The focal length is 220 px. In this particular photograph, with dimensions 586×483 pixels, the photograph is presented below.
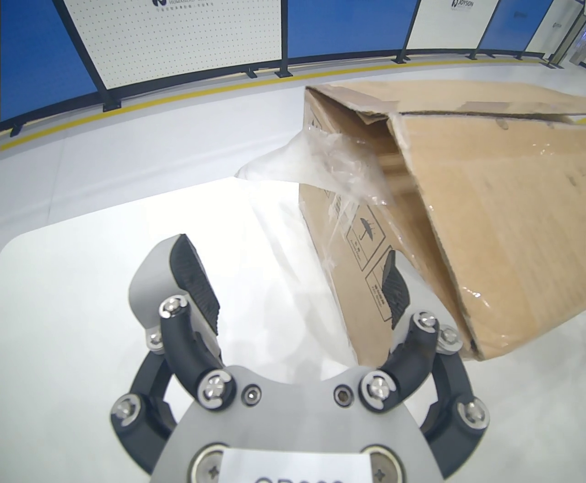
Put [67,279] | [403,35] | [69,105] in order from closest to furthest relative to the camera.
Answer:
[67,279] < [69,105] < [403,35]

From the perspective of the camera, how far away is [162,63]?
157.5cm

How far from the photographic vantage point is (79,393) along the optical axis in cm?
19.7

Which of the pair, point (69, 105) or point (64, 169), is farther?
point (69, 105)

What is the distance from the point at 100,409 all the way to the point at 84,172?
5.102 ft

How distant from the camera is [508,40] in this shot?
277.5 centimetres

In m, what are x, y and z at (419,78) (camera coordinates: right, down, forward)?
(1.303, -1.766, 2.250)

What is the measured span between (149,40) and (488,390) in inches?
93.12

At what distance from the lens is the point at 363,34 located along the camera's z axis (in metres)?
2.064

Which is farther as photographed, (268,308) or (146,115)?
(146,115)

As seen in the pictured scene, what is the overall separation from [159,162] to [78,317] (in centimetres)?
131.6

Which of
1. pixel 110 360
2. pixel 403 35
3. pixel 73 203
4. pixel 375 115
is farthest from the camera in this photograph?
pixel 403 35

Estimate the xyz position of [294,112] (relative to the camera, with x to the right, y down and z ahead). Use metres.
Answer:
(-0.031, -1.011, 1.682)

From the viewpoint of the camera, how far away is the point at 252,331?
0.240 m

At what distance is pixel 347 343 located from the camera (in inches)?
9.35

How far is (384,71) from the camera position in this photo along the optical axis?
225.8cm

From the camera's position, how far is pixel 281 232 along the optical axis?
0.313 metres

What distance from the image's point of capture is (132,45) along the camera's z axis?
55.09 inches

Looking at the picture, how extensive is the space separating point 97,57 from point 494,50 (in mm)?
4828

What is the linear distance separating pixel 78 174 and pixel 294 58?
200.2 cm

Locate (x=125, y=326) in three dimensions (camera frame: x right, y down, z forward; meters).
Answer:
(-0.194, 0.095, 0.235)

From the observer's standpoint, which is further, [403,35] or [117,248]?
[403,35]

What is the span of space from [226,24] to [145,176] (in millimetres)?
1393
